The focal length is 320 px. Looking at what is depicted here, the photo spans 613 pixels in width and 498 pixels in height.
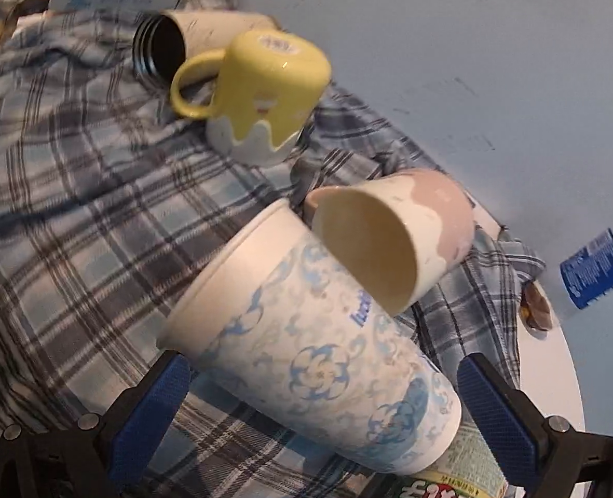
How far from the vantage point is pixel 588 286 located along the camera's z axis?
22.8 cm

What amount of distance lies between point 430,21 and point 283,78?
0.254 m

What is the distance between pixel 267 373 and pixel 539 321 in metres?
0.340

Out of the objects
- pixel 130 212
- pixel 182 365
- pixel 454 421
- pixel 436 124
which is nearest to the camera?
pixel 182 365

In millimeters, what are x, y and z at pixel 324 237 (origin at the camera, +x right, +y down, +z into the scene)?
(12, -8, 209)

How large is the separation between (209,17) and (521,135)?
1.224ft

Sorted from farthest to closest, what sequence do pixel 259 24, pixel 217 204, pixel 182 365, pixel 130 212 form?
1. pixel 259 24
2. pixel 217 204
3. pixel 130 212
4. pixel 182 365

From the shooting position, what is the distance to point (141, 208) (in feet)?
0.619

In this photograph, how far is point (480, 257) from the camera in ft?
0.869

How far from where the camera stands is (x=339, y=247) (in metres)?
0.201

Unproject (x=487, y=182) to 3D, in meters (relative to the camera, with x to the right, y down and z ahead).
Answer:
(0.241, -0.091, 0.372)

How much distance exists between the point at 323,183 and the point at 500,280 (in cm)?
18.5

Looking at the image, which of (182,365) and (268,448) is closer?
(182,365)

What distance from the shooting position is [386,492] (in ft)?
0.426

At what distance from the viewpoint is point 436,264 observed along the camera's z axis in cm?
18.1

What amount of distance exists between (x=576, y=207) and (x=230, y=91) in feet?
1.402

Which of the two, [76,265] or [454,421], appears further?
[76,265]

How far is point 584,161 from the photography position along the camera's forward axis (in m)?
0.272

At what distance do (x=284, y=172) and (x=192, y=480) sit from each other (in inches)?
9.04

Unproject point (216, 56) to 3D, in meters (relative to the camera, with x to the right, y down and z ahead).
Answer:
(-0.067, -0.141, 0.196)

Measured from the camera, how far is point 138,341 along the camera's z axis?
146mm

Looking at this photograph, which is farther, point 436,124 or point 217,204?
point 436,124

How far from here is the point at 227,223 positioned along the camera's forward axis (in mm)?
210
